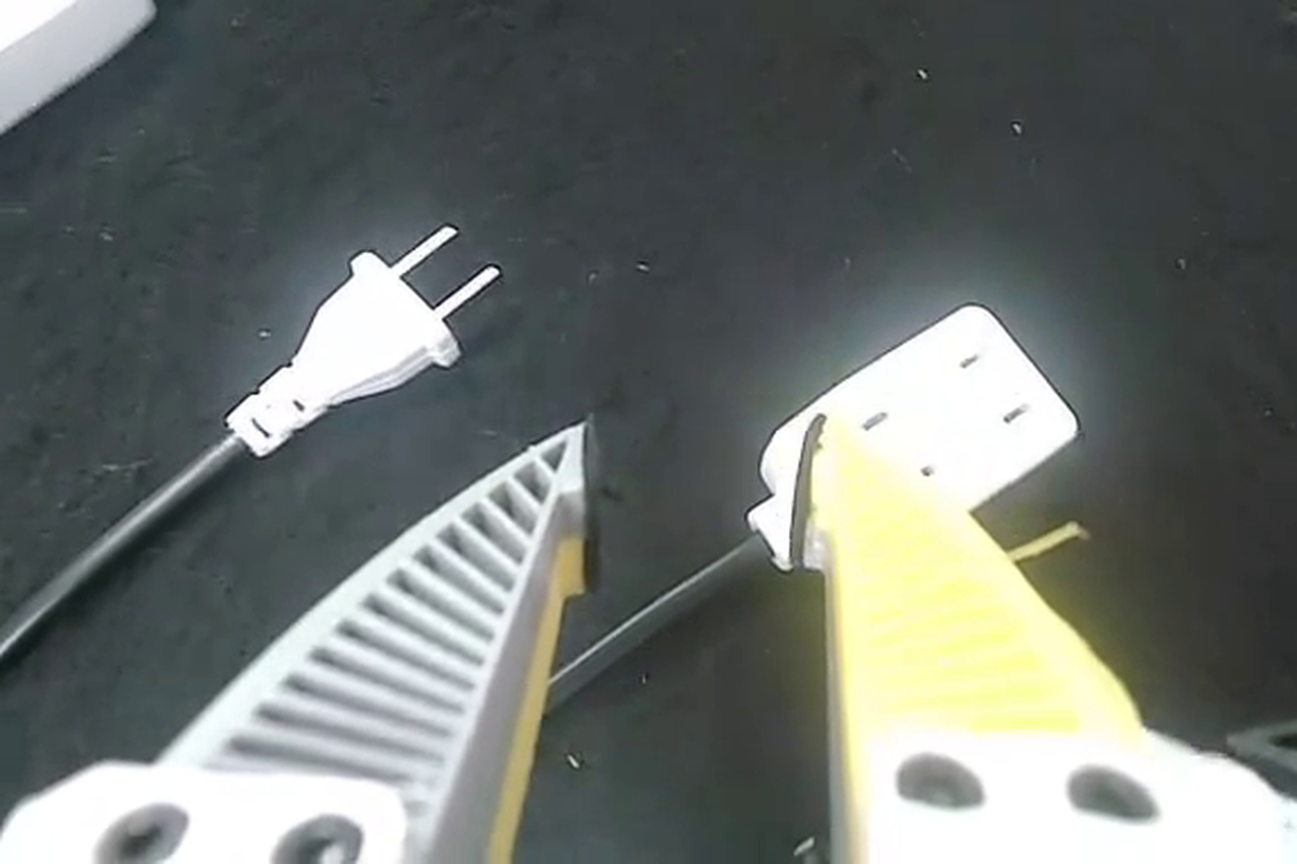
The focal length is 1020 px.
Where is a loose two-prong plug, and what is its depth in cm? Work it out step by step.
Location: (364, 334)
Opposite edges: (317, 311), (404, 382)
Span in the image = sqrt((404 - 317)^2 + (382 - 311)^2) = 112 px
True span ≈ 2.1 cm
Distance from the camera = focal length * true span / span in the image = 1020 * 2.1 / 112 = 19.1 cm
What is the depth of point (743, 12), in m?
0.25
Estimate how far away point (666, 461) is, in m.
0.19
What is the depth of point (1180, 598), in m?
0.19
